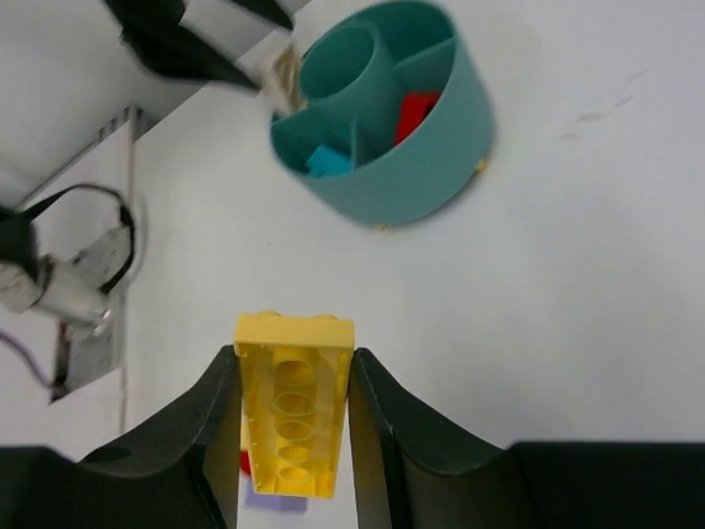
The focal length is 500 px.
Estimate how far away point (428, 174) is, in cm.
32.7
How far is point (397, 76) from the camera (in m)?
0.329
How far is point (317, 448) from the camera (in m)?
0.170
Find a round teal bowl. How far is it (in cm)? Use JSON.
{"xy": [401, 46], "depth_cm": 38.8}
